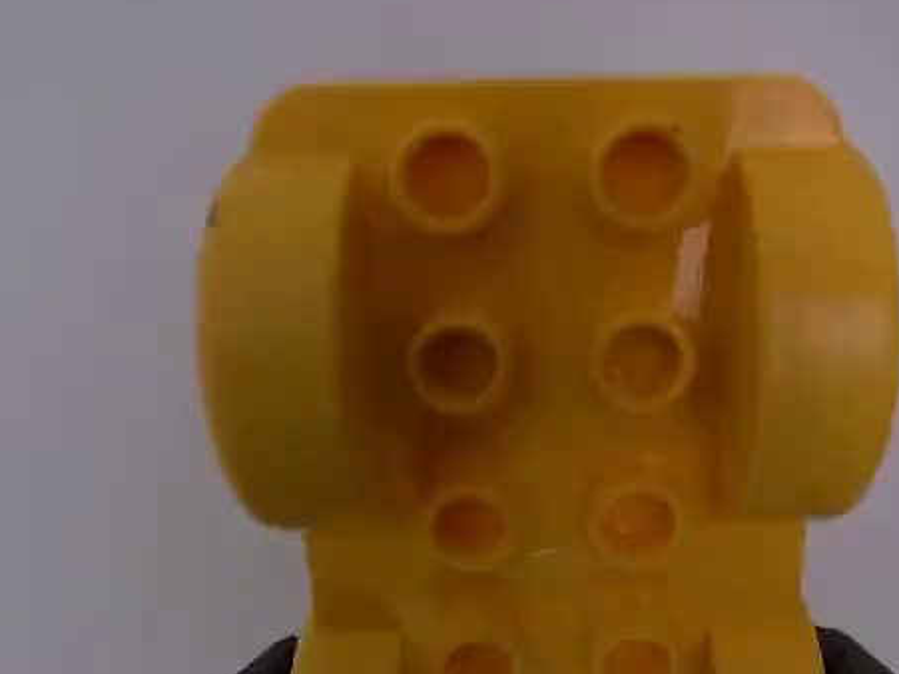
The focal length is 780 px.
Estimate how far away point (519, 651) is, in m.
0.079
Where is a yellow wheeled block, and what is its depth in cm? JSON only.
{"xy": [551, 441], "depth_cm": 7.4}
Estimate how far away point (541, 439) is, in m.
0.074
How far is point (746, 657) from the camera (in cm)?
7.7
